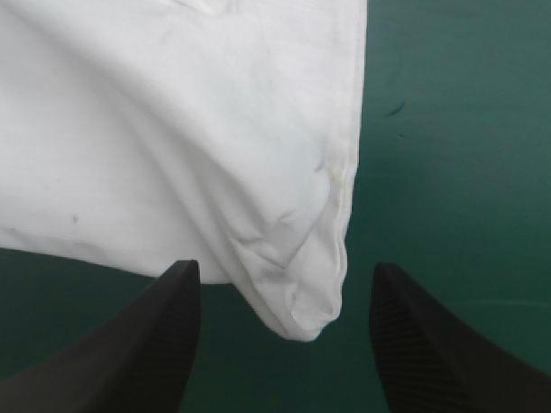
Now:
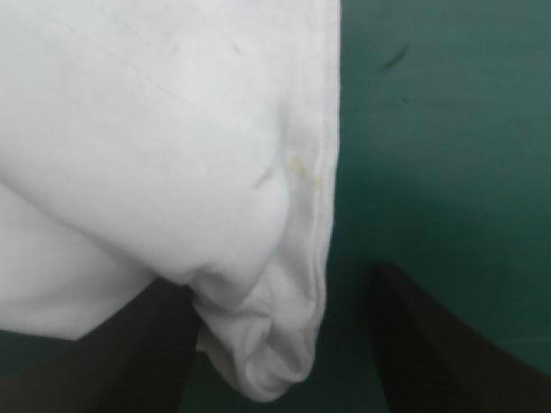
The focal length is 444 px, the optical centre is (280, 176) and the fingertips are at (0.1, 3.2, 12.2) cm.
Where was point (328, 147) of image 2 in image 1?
[351, 162]
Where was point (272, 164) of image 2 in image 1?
[322, 163]
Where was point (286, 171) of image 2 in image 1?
[327, 171]
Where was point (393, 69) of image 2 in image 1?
[394, 116]
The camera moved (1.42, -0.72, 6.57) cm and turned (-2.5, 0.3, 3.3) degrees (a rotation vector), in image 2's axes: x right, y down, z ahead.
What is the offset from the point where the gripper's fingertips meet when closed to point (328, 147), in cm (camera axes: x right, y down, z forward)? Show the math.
In image 1: (351, 162)
Lens distortion: small
Without the rotation = (351, 162) rotated by (2.5, -0.3, -3.3) degrees = (347, 139)
Parallax in x = 347 − 328 = 19 px
Pixels from centre = 347 − 280 = 67 px
Depth = (focal length × move right − pixels from centre × move ahead) / parallax = (444 × 1.42 − 67 × 6.57) / 19 = (630.48 − 440.19) / 19 = 190.29 / 19 = 10.0 cm
Right of the camera = (x − centre x) × depth / focal length = (328 − 280) × 10.0 / 444 = 1.1 cm
Down from the camera = (y − centre y) × depth / focal length = (147 − 176) × 10.0 / 444 = -0.7 cm
Offset = (right, down, depth) − fingertips = (1.1, -0.7, 10.0) − (0.1, 3.2, 12.2) = (1.0, -3.9, -2.2) cm
Would the fingertips close on that exact spot? no
